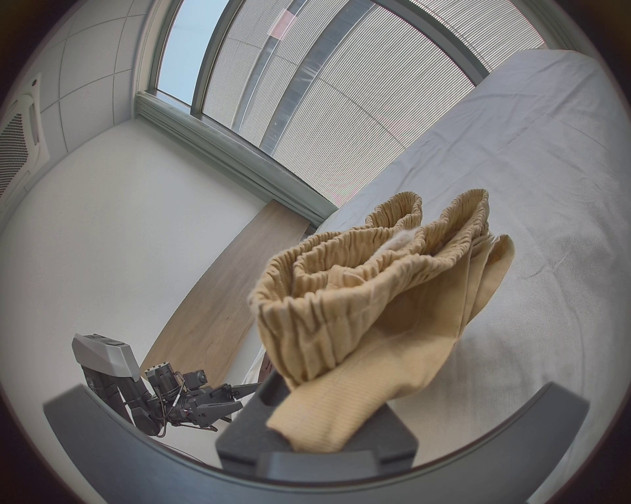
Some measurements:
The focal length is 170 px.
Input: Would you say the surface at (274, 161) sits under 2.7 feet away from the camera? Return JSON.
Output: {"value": false}
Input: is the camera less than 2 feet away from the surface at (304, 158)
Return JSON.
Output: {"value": false}
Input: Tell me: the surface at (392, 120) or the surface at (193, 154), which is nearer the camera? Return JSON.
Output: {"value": "surface at (392, 120)"}
